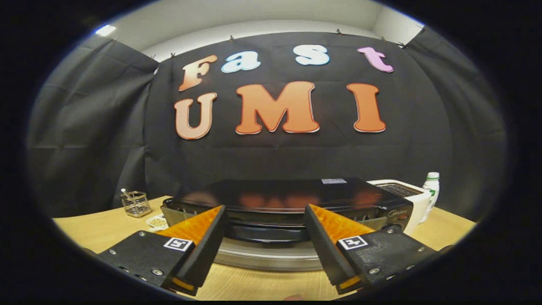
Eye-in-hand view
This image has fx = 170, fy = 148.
In this photo, of the surface at x=379, y=104 and the surface at x=264, y=42, the more distant one is the surface at x=264, y=42.
Of the surface at x=180, y=174 and the surface at x=318, y=145, the one in front from the camera's view is the surface at x=318, y=145.
In this image, the depth of the surface at x=132, y=148 is roughly 819 mm.
Looking through the camera, the surface at x=225, y=69 is about 812 mm away.
The surface at x=247, y=72 lies at roughly 782 mm from the camera.
Straight-line distance, the surface at x=247, y=72 to the surface at x=132, y=148: 917 mm.
